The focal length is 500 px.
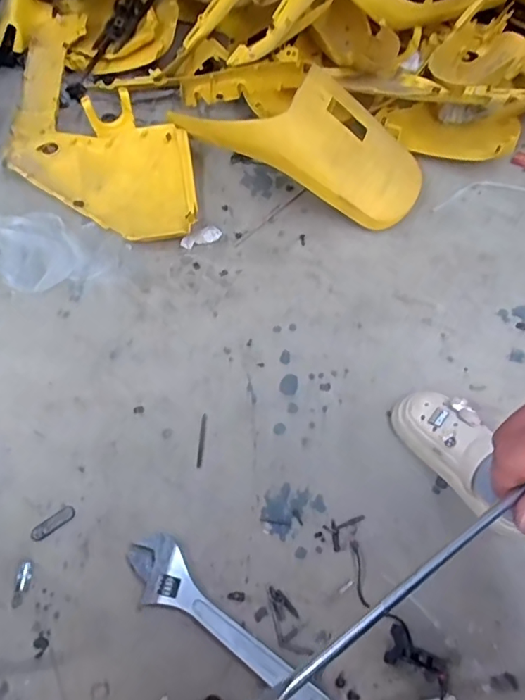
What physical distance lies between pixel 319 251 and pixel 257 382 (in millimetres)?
338

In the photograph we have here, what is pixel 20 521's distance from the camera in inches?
30.87

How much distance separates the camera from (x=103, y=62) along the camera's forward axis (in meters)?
1.384

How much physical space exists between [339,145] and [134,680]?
99.7 cm

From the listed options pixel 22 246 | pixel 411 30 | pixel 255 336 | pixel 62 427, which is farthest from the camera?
pixel 411 30

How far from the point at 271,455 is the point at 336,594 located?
9.07 inches

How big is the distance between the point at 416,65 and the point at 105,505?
4.149ft

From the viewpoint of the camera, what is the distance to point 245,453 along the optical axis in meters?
0.845

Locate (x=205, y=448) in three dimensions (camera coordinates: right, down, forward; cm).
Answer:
(-9.6, 16.8, 84.9)

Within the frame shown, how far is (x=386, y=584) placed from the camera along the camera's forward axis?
73.6 centimetres

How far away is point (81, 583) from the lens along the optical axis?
0.738 meters

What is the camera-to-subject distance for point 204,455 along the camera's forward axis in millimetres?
842

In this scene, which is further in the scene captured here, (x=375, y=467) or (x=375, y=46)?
(x=375, y=46)

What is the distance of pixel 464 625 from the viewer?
0.711 meters

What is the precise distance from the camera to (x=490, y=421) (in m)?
0.874

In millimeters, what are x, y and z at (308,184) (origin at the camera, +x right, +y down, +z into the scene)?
(96, -344, 1045)

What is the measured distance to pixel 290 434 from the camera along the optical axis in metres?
0.860

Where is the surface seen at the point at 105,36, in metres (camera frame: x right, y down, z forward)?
(-0.433, -0.865, 1.392)

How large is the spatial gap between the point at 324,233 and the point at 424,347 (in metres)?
0.342

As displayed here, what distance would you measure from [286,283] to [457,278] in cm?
34.6

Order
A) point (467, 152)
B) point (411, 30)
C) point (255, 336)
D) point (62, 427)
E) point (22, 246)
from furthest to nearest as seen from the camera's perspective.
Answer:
point (411, 30), point (467, 152), point (22, 246), point (255, 336), point (62, 427)

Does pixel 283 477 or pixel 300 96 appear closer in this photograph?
pixel 283 477

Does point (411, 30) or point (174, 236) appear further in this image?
point (411, 30)
